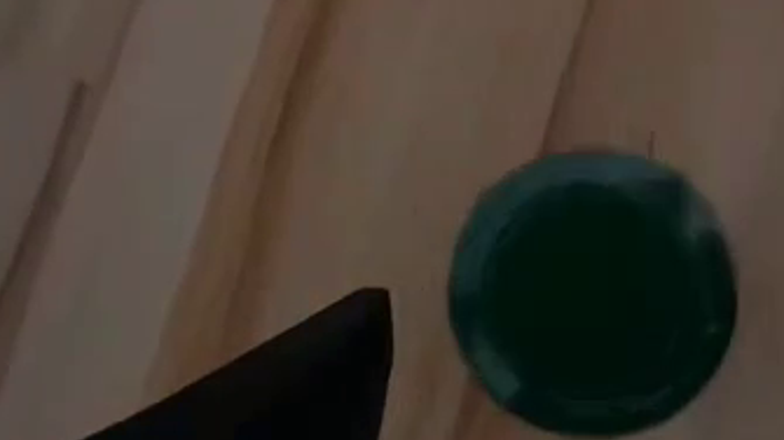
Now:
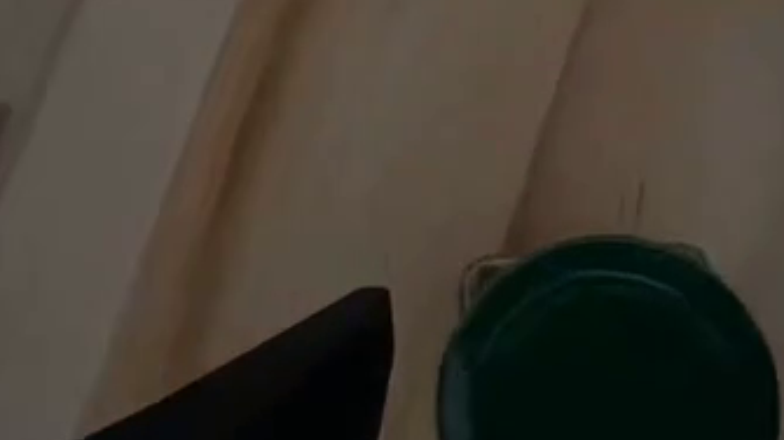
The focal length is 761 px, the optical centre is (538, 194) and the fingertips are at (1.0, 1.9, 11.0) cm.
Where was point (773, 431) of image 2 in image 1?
[726, 310]
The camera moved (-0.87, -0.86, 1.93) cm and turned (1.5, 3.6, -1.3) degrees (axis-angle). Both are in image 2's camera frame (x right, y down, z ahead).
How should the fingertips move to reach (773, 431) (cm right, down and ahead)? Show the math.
Same point in image 1: (726, 310)
Lens distortion: small
Without the rotation = (726, 310) rotated by (-1.5, -3.6, 1.3) degrees = (674, 332)
Disparity in x = 674 - 773 = -99 px
Pixels from centre = 674 - 538 = 136 px
Depth = (focal length * move right - pixels from centre * move ahead) / disparity = (761 * (-0.87) - 136 * 1.93) / (-99) = (-662.07 - 262.48) / (-99) = -924.55 / (-99) = 9.3 cm
Right of the camera = (x - centre x) * depth / focal length = (773 - 538) * 9.3 / 761 = 2.9 cm
Down from the camera = (y - centre y) * depth / focal length = (431 - 194) * 9.3 / 761 = 2.9 cm
From the fingertips = (right, down, depth) - fingertips = (2.9, 2.9, 9.3) - (1.0, 1.9, 11.0) = (1.9, 1.0, -1.7) cm
Would closing now pinch that exact spot? yes
